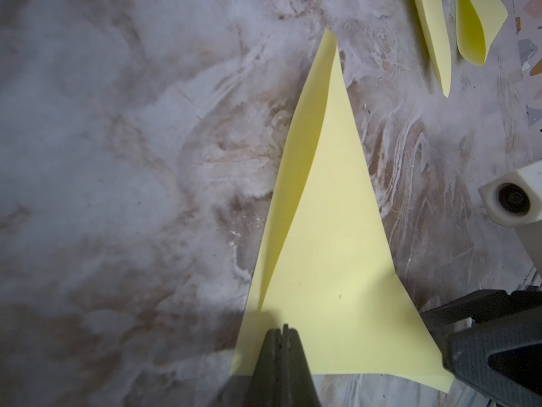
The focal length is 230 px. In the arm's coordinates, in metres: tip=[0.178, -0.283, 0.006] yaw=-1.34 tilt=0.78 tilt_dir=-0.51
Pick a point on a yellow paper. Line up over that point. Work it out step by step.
Yellow paper: at (481, 16)
Going straight down, the gripper lands at: (280, 336)
Gap right in the picture: about 0.235 m
Gap up in the picture: about 0.244 m
Picture right, in the arm's axes = (cos(yaw), sin(yaw)) = (cos(-1.34), sin(-1.34)) = (0.229, -0.973)
Picture up, in the arm's axes = (-sin(yaw), cos(yaw)) = (0.973, 0.229)
Move = gap right * picture right + gap up * picture up = 0.235 * (0.229, -0.973) + 0.244 * (0.973, 0.229) = (0.291, -0.173) m
Goal = tip + move = (0.178, -0.283) + (0.291, -0.173) = (0.469, -0.456) m
Distance to move = sqrt(0.291^2 + (-0.173)^2) = 0.339 m
Lined up already (within 0.02 m)? 0.339 >= 0.02, so no
